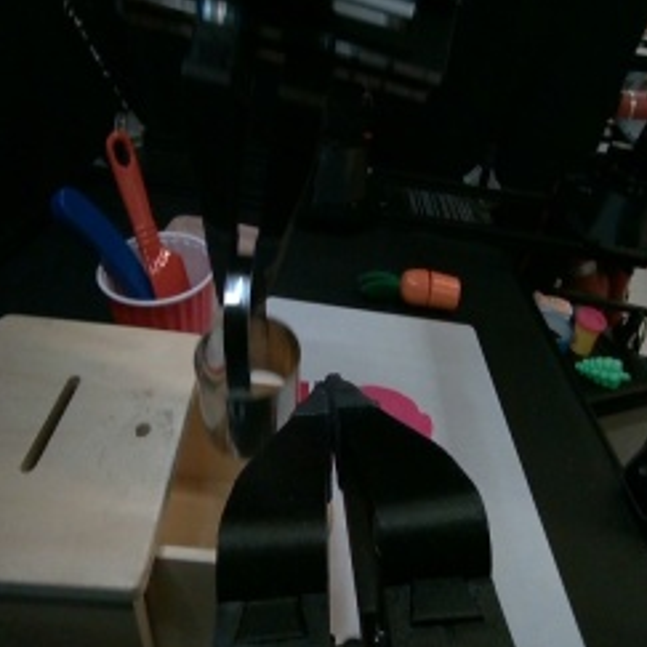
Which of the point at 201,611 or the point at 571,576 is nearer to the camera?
the point at 201,611

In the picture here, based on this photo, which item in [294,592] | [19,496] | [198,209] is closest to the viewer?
[294,592]

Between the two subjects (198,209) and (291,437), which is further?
(198,209)

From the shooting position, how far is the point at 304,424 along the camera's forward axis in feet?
0.35

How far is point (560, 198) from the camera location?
70.2 cm

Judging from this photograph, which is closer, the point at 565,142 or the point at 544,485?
the point at 544,485

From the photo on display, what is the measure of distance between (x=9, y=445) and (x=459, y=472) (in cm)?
20.2

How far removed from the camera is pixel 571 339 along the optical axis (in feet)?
2.27

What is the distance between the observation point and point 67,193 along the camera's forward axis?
266 mm

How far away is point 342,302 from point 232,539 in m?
0.41

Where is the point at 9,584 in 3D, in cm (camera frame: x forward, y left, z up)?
(15.4, 11.9, -7.4)

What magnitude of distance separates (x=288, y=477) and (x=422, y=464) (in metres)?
0.03

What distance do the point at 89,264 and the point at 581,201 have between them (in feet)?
2.33

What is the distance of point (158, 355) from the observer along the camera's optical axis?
9.34 inches

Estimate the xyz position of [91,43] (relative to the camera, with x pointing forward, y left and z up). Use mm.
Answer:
(588, 330, 299)

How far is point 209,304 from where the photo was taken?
0.31 m

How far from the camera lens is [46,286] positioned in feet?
1.47

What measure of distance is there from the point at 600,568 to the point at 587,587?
0.02 metres

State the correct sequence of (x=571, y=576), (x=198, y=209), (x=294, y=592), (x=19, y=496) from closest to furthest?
(x=294, y=592), (x=19, y=496), (x=571, y=576), (x=198, y=209)

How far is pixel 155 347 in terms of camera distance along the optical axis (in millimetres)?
242

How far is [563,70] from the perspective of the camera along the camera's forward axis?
0.67 meters

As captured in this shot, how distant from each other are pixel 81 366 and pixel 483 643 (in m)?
0.23

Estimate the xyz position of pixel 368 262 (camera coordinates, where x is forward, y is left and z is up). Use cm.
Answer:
(54.1, -5.8, 5.9)
